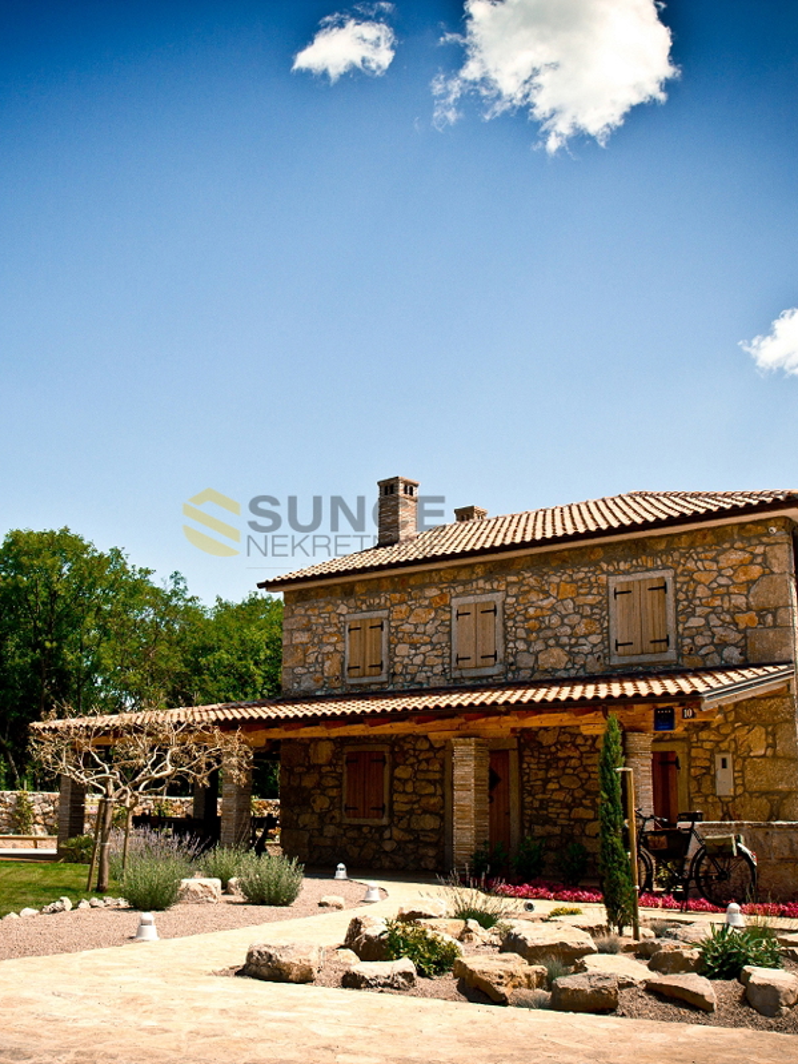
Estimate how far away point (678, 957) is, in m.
7.45
